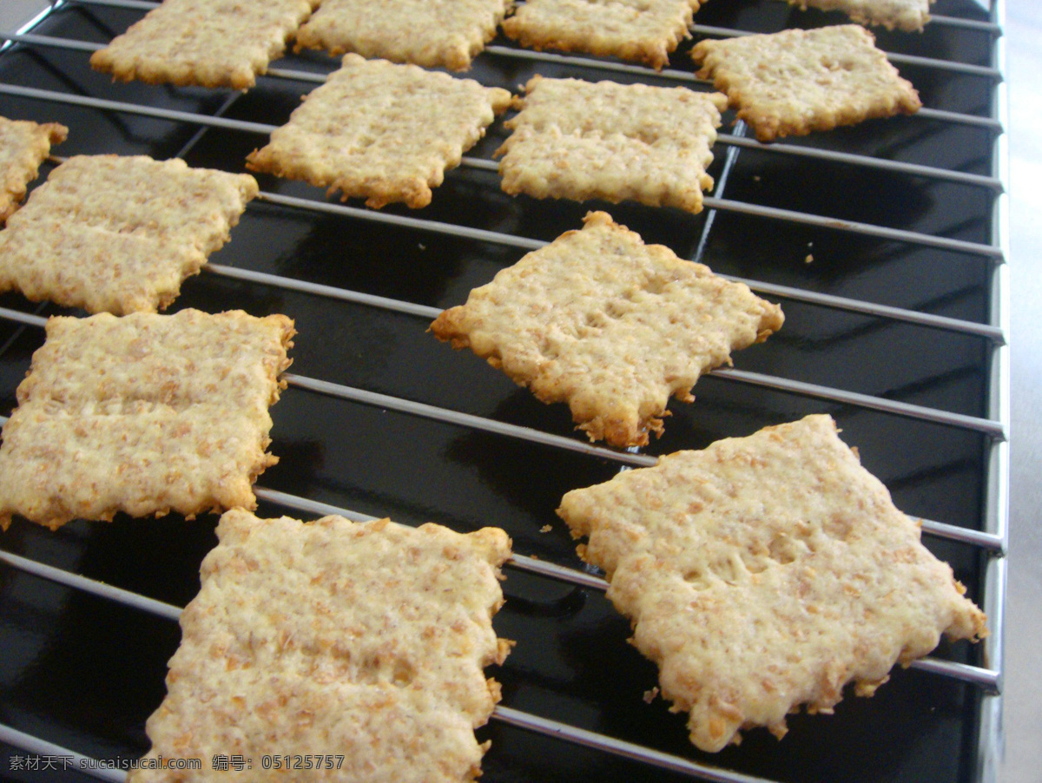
Between the square biscuit at column 767, row 575 and pixel column 491, row 332, the lens is nearest to the square biscuit at column 767, row 575.
From the lens, pixel column 90, row 236 is about 244 mm away.
In this image, the depth of pixel column 319, row 252 is roughly 257 mm.
The camera is separated from pixel column 860, row 193 by 264 mm.
The vector from the square biscuit at column 767, row 575 to pixel column 491, row 332 has a length of 65 mm.
